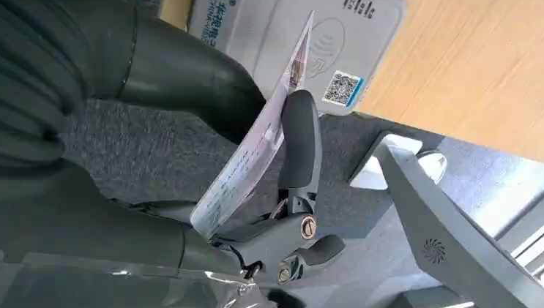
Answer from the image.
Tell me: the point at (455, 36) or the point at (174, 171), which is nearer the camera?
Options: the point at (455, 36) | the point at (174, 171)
the point at (455, 36)
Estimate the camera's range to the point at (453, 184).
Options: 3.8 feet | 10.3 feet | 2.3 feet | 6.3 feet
6.3 feet
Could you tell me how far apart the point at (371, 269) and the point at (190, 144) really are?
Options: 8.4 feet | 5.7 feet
5.7 feet
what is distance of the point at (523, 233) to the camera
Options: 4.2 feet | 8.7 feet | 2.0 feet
8.7 feet
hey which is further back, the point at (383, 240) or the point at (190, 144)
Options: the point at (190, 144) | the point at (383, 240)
the point at (383, 240)
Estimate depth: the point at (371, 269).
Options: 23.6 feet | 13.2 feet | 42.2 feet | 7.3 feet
7.3 feet
